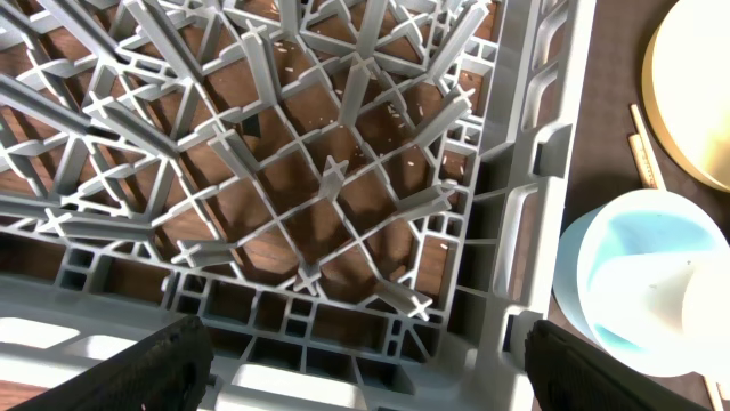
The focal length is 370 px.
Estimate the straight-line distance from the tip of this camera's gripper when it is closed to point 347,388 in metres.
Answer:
0.108

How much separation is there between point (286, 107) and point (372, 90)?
0.206 feet

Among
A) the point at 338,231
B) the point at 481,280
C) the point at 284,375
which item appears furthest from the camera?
the point at 338,231

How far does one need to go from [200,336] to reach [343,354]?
0.548 feet

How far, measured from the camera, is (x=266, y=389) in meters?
0.176

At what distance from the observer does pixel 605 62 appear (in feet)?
1.008

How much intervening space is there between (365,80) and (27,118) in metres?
0.228

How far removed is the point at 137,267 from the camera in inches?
9.37

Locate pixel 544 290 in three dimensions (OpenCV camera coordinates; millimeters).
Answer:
(84, 40, 175)

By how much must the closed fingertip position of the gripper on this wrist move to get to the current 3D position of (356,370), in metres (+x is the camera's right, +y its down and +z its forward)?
(-0.006, 0.067, 0.131)

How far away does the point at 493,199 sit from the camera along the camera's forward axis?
241 millimetres

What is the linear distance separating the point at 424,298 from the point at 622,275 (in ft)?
0.522

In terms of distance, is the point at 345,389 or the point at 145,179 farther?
the point at 145,179

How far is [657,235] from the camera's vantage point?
0.855ft

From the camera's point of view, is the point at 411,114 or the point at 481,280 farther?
the point at 411,114

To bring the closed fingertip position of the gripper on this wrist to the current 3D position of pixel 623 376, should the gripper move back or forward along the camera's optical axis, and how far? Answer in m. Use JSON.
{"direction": "back", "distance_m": 0.030}

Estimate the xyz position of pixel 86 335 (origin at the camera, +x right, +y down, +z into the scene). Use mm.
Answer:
(-133, 61, 173)

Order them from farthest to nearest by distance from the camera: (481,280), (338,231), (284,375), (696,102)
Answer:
1. (696,102)
2. (338,231)
3. (481,280)
4. (284,375)

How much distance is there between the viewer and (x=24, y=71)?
23.9 cm

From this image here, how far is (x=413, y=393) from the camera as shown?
0.672ft

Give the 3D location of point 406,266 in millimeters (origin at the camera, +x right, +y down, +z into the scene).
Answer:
(27, 43, 264)

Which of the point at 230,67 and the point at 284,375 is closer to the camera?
the point at 284,375

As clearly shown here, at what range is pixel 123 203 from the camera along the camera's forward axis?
9.05 inches

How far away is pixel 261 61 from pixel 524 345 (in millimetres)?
196

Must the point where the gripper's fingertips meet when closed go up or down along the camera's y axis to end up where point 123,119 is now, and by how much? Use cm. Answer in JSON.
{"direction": "up", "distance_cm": 7.5}

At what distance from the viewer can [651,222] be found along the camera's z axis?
10.04 inches

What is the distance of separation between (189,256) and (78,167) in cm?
14.0
